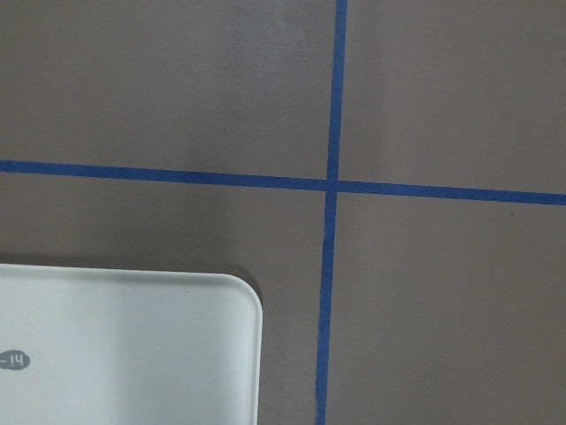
What is the distance between the camera and the spot at pixel x=187, y=350? Reply in plain English. Maybe 0.342 m.
What is the distance between the camera and the spot at pixel x=162, y=231? Reply in plain English. Maybe 0.348 m.
What is the distance between the camera and the spot at pixel x=72, y=282? Reply in plain English. Maybe 0.340 m.
What is the distance between the camera and the spot at pixel x=297, y=171? Reply in plain English. Maybe 0.356 m.
What is the distance between the camera and the spot at pixel x=20, y=350? Reply in plain English. Maybe 0.336 m.
